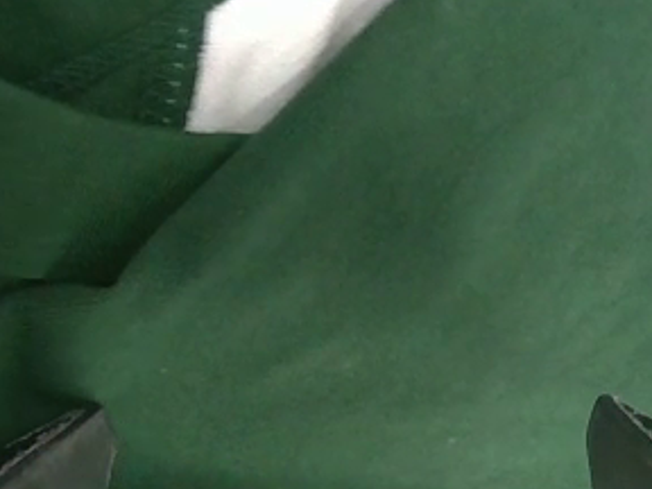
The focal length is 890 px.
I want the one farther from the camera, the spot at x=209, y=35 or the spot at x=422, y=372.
spot at x=422, y=372
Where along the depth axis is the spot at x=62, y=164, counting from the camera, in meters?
0.129
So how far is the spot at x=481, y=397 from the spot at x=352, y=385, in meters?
0.037
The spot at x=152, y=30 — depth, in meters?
0.136
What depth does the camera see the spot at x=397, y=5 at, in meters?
0.156
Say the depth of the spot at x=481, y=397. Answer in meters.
0.193
